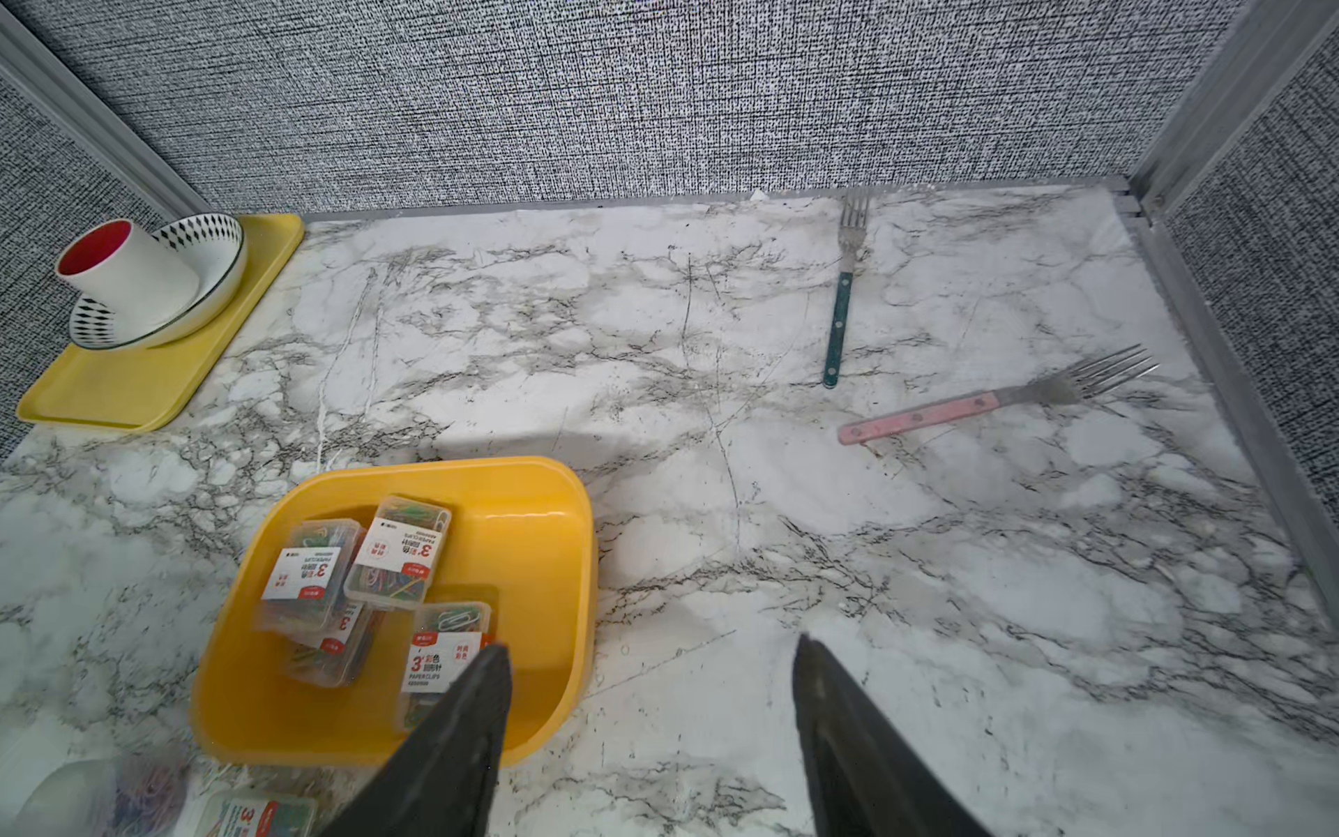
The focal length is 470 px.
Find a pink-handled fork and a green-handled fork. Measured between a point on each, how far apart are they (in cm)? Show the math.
Pink-handled fork: pixel (934, 416), depth ≈ 36.2 cm
Green-handled fork: pixel (841, 317), depth ≈ 41.6 cm
Difference in the image plane ≈ 9.5 cm
Depth difference = 41.6 − 36.2 = 5.4 cm
Distance = √(difference in the image plane² + depth difference²) = √(9.5² + 5.4²) = 10.9 cm
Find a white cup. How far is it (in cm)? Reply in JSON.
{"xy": [122, 274], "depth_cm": 49.2}
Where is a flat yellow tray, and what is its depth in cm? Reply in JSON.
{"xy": [144, 386], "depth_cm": 52.6}
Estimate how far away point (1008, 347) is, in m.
0.387
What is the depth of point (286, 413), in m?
0.477
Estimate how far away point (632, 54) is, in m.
0.470
